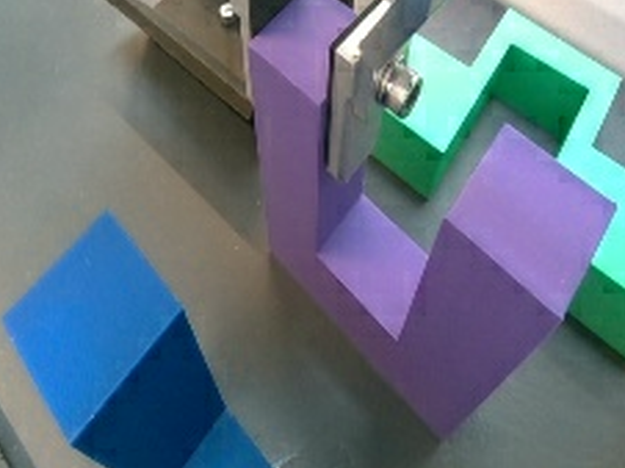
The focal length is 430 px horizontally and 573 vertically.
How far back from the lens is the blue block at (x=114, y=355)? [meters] I'd say 0.093 m.
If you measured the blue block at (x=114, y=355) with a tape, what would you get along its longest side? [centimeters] Estimated 6.4 cm.
